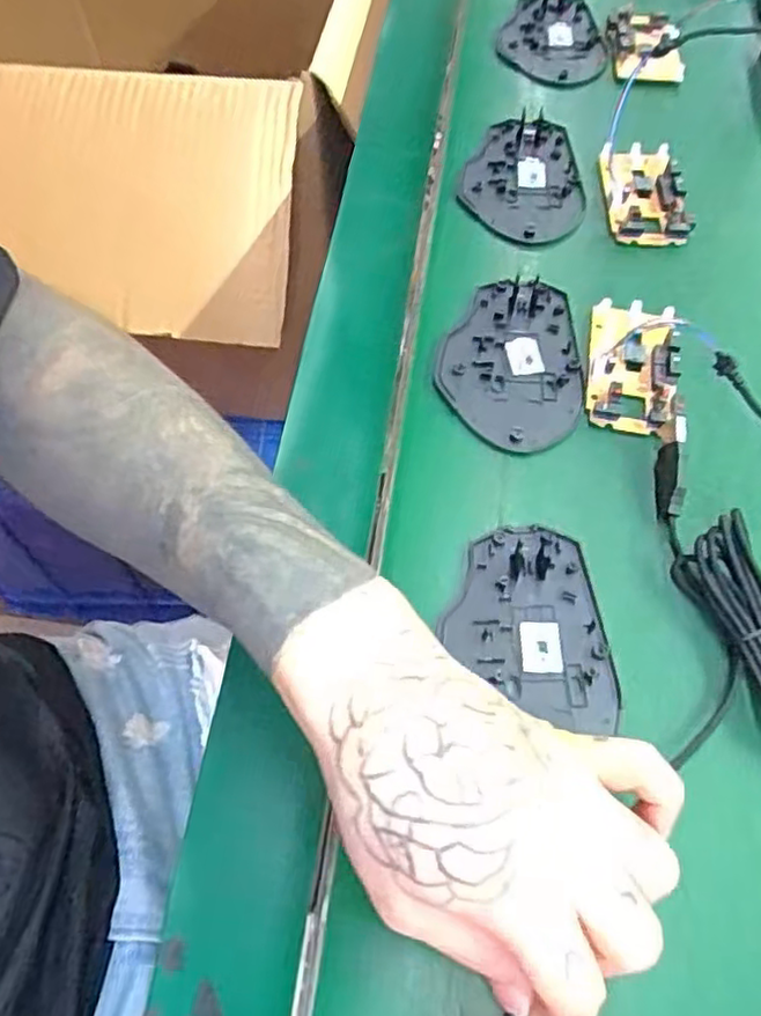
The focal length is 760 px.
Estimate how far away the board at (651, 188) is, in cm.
45.8
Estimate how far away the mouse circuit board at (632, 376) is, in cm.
39.0
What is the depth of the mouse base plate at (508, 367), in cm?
39.6
